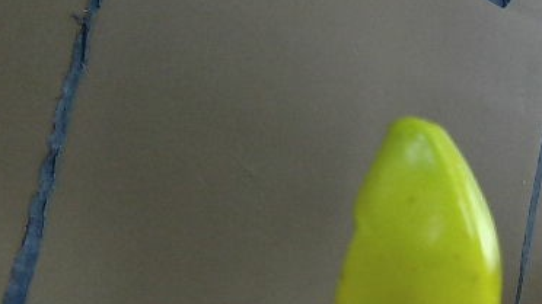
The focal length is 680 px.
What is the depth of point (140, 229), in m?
0.337
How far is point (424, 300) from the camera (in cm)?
13.3
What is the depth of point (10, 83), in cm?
29.3
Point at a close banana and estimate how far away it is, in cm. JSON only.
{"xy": [418, 297], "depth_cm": 13.3}
